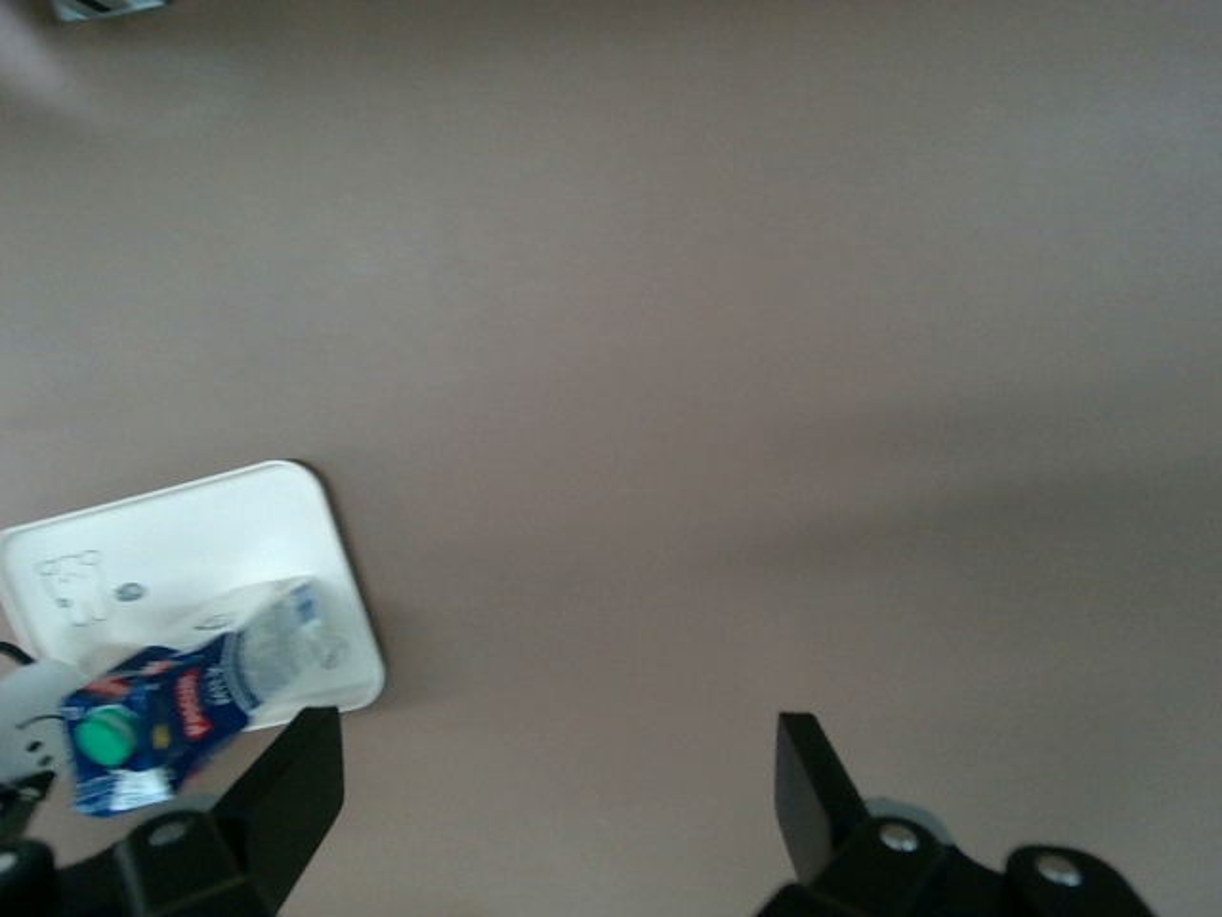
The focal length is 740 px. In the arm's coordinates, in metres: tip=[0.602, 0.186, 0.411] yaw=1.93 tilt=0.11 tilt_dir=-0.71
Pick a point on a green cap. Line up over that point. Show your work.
Green cap: pixel (107, 740)
Going straight down, the gripper lands at: (647, 449)
Gap right in the picture ≈ -0.305 m
Gap up in the picture ≈ -0.142 m
Picture right, in the arm's axes = (cos(yaw), sin(yaw)) = (cos(1.93), sin(1.93)) = (-0.352, 0.936)
Picture up, in the arm's axes = (-sin(yaw), cos(yaw)) = (-0.936, -0.352)
Move = gap right * picture right + gap up * picture up = -0.305 * (-0.352, 0.936) + (-0.142) * (-0.936, -0.352) = (0.240, -0.235) m
Goal = tip + move = (0.602, 0.186) + (0.240, -0.235) = (0.842, -0.049) m
Distance to move = sqrt(0.240^2 + (-0.235)^2) = 0.336 m
Lined up before moving (within 0.02 m)? 0.336 >= 0.02, so no
